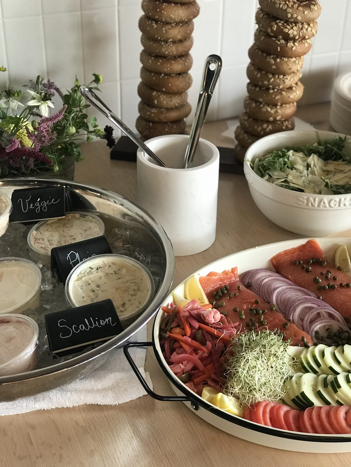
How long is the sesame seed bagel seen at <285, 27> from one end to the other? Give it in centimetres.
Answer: 9.5 cm.
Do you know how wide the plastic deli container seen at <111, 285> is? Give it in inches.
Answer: 4.4 in.
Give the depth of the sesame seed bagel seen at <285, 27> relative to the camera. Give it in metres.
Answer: 1.193 m.
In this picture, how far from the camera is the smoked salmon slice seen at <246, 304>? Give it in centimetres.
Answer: 102.8 cm.
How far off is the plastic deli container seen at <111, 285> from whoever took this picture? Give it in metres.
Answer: 1.001 m.
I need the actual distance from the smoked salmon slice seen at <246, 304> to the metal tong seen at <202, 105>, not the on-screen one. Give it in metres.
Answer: 0.302 m.
